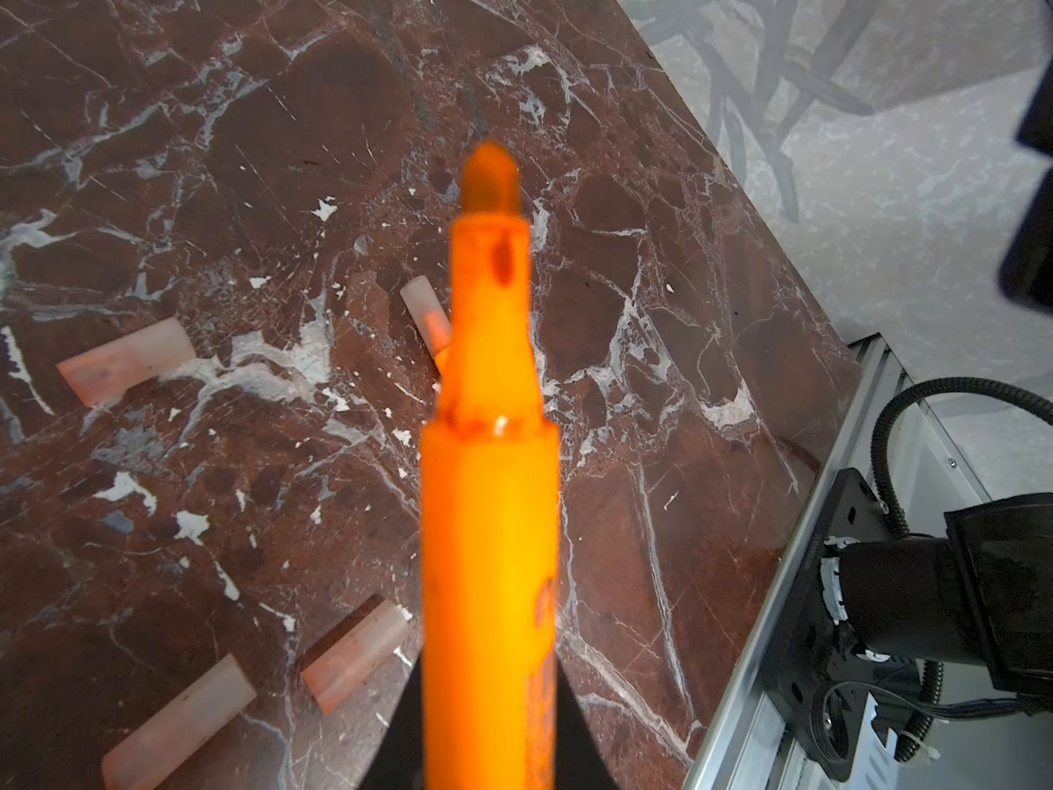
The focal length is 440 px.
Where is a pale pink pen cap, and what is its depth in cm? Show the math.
Location: (157, 747)
Edge pixels: (160, 711), (194, 751)
Size in the image = √((194 - 160)² + (751 - 711)²) = 52 px
True size ≈ 1.5 cm
Depth = focal length · true size / size in the image = 440 · 1.5 / 52 = 12.7 cm
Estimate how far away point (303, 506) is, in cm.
17.2
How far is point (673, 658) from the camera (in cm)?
22.9
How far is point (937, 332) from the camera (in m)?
0.453
